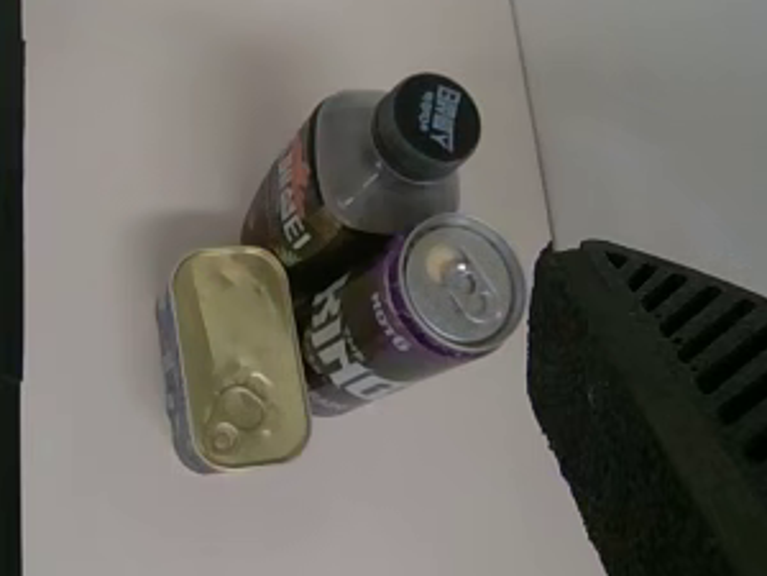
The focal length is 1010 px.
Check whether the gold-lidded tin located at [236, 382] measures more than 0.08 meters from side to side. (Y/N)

N

